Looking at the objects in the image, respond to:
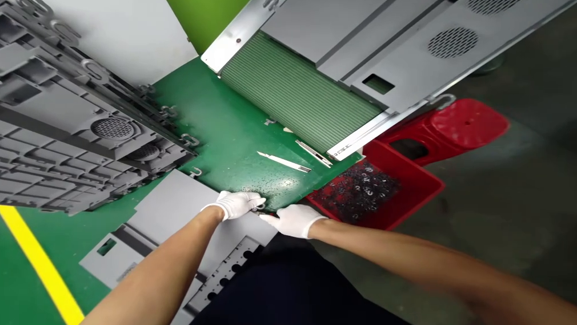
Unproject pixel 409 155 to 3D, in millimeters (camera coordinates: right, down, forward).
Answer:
(848, -69, 1427)

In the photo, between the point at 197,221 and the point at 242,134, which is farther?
the point at 242,134

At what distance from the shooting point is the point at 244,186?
0.508 metres

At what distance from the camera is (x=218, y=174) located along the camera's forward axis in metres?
0.520

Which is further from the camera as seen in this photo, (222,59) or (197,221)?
(222,59)

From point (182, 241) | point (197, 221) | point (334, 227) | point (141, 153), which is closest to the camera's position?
point (182, 241)

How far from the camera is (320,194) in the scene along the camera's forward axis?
4.297ft

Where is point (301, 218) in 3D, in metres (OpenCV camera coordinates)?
(0.026, 0.161, 0.396)

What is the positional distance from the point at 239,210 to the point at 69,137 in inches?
15.00

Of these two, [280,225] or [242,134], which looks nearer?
[280,225]

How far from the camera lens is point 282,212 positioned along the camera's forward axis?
42.5cm

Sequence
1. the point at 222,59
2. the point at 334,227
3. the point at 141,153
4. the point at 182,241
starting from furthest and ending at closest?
the point at 222,59, the point at 141,153, the point at 334,227, the point at 182,241

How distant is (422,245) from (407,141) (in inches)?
50.32

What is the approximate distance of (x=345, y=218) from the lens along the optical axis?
128.4 centimetres

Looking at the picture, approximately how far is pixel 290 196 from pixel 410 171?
1.079 meters

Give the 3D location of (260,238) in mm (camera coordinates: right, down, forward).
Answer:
(-70, 248, 435)

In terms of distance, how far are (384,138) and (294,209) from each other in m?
0.987

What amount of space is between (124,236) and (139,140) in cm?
36.9

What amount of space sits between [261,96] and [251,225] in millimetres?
441

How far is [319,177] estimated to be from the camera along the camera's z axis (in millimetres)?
531

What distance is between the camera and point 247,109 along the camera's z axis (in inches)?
23.15

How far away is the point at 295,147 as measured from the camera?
544 millimetres

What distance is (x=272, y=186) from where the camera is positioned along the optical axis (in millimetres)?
514
